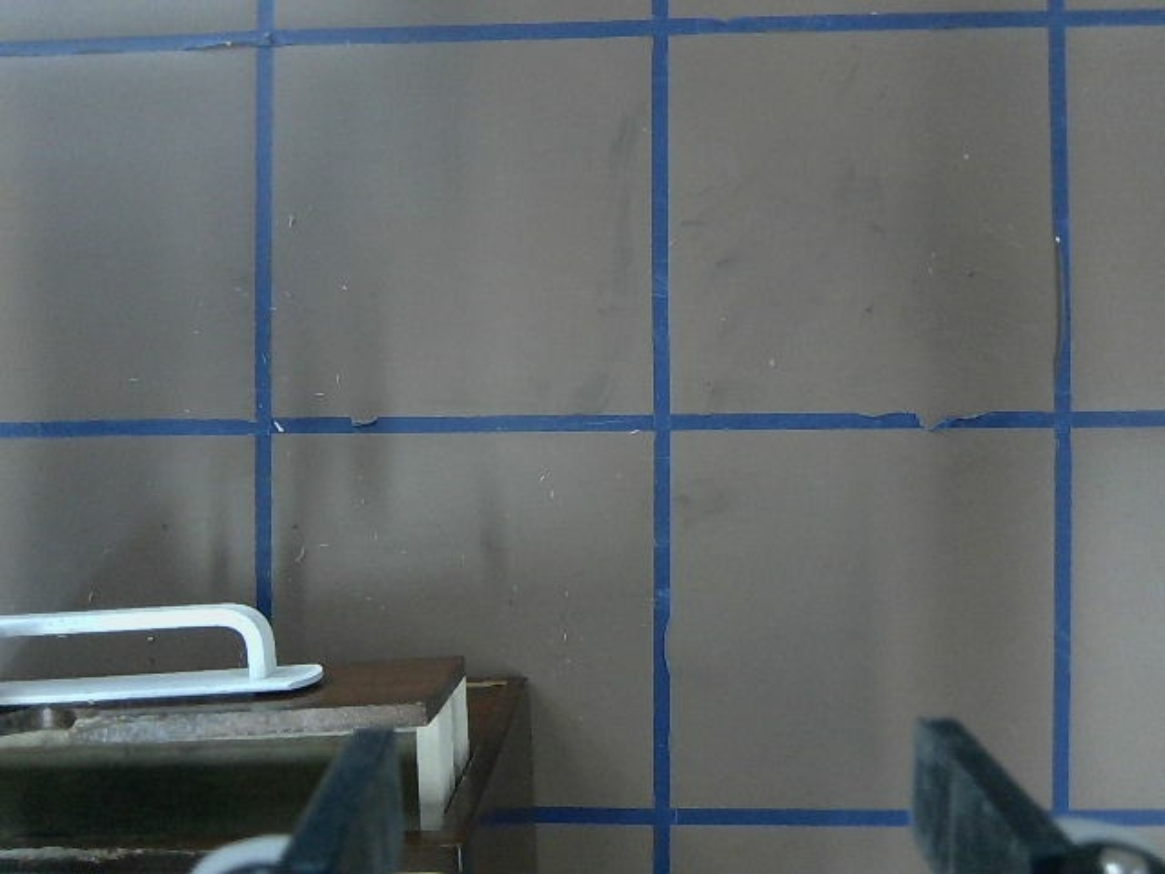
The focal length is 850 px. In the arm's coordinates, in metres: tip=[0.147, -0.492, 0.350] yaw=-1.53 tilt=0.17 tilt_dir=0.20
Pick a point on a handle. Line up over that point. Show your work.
Handle: at (237, 618)
Spot straight below the gripper: (629, 570)
Offset right in the image ~ -0.186 m
Offset up in the image ~ -0.007 m
Image right, in the arm's axes = (cos(yaw), sin(yaw)) = (cos(-1.53), sin(-1.53)) = (0.041, -0.999)
Image up, in the arm's axes = (-sin(yaw), cos(yaw)) = (0.999, 0.041)
Move = offset right * image right + offset up * image up = -0.186 * (0.041, -0.999) + (-0.007) * (0.999, 0.041) = (-0.015, 0.186) m
Target = tip + move = (0.147, -0.492) + (-0.015, 0.186) = (0.132, -0.306) m
Distance to move = sqrt((-0.015)**2 + 0.186**2) = 0.187 m
Already lined up (within 0.02 m)? 0.187 >= 0.02, so no
